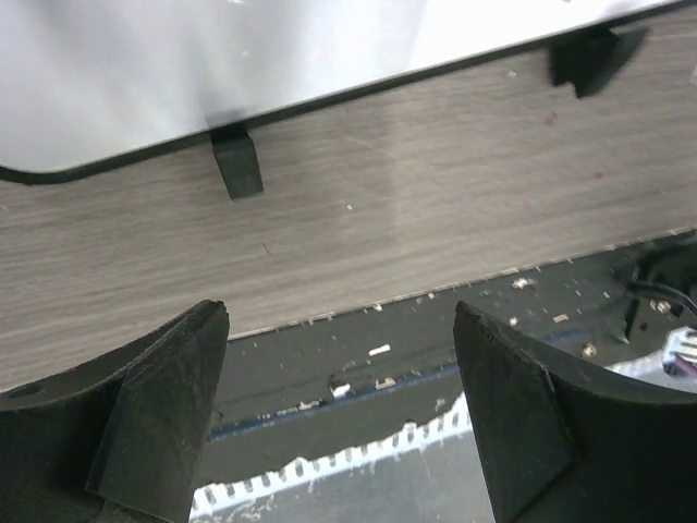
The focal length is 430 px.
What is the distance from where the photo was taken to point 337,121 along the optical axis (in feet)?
0.579

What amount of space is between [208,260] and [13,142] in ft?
0.279

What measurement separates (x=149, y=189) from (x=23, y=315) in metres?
0.077

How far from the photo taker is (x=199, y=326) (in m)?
0.123

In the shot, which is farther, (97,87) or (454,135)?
(454,135)

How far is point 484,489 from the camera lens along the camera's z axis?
0.349 m

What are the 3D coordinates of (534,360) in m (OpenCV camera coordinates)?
(0.041, 0.021, 0.094)

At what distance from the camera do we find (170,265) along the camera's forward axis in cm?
18.5

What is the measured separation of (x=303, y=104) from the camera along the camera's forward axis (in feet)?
0.473

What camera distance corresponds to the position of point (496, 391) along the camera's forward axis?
0.112 metres

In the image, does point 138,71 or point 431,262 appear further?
point 431,262

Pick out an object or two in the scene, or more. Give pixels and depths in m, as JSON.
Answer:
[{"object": "whiteboard", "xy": [164, 65], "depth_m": 0.112}]

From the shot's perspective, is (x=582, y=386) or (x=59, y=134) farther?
(x=59, y=134)

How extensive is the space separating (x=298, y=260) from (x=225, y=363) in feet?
0.220

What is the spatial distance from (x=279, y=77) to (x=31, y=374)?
0.173m

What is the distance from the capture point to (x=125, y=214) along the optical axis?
0.556 feet

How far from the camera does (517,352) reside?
0.326 ft

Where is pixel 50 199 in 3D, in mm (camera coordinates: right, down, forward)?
(-113, -24, 159)
